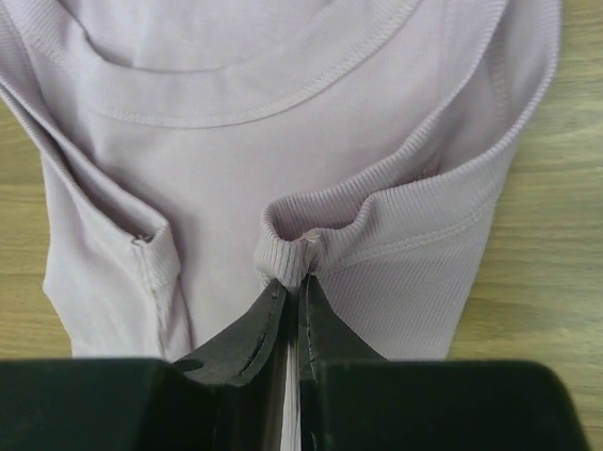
Depth of point <395, 164> from the viewer? (Unit: cm)
Answer:
14.0 cm
Tell me the distance from the viewpoint to point <531, 81>. (Unit: cm)
Answer:
13.3 cm
Which one is farther, camera-wise: point <31, 250> or point <377, 270>?
Answer:
Point <31, 250>
Check if point <13, 273> is closer to camera than point <505, 343>.
Answer:
No
Quick one: depth of point <358, 94>? (Unit: cm)
Answer:
16.5 cm
Let me check the distance from point <531, 81> to point <13, 273>. (Unit: cm)
Answer:
29.8 cm
Please estimate how far point <358, 94> lies from point <505, 343>. (Unit: cm)
Answer:
11.4 cm
